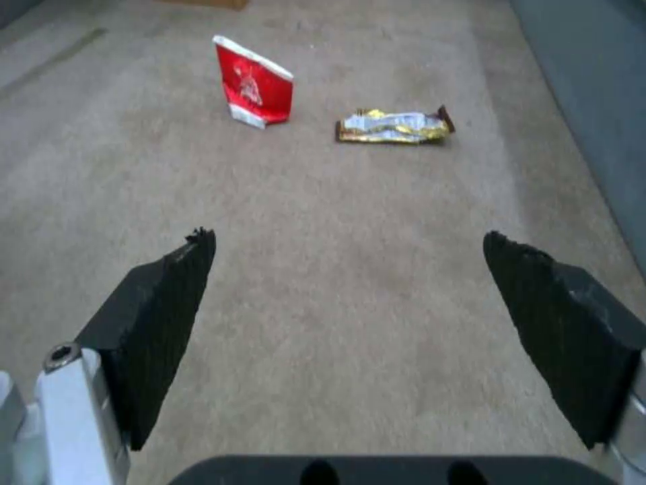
Tell me which of the surface at x=229, y=100 and the surface at x=245, y=218 sits nearer to the lens.
the surface at x=245, y=218

Tell me which of the snack wrapper at x=393, y=126 and the surface at x=624, y=205 sits nearer to the lens.
the surface at x=624, y=205

Tell me which of the surface at x=16, y=214 and the surface at x=347, y=312 sits nearer to the lens.
the surface at x=347, y=312

